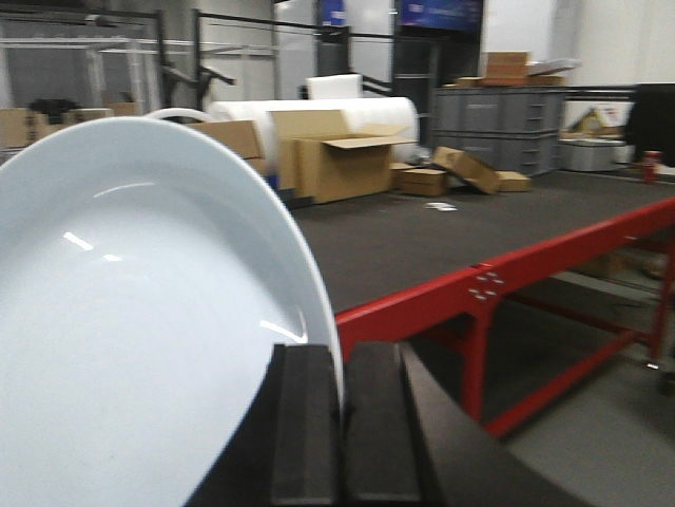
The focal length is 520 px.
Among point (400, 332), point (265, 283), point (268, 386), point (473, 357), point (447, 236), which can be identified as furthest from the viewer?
point (447, 236)

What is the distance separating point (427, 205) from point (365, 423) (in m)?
1.899

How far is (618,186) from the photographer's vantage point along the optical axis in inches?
83.96

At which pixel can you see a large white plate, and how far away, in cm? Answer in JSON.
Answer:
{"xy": [138, 317], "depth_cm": 18.3}

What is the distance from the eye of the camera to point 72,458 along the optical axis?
0.566 feet

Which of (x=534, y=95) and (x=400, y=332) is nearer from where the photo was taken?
(x=400, y=332)

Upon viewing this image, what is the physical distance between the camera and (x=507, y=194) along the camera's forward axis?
6.782 feet

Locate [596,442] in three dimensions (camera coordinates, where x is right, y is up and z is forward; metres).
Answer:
(0.906, -0.725, 1.848)

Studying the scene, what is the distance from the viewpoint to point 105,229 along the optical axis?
0.196 metres

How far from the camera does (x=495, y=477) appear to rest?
7.1cm

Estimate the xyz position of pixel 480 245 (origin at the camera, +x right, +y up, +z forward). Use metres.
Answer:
(0.392, -0.028, 1.439)

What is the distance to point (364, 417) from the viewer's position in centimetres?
9.2

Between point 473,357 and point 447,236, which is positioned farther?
point 447,236

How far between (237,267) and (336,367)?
82mm

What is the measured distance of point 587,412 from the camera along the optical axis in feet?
6.619

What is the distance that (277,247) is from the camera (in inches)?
6.67

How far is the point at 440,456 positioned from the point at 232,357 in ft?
0.361

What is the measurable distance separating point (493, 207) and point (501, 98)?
29.52 inches
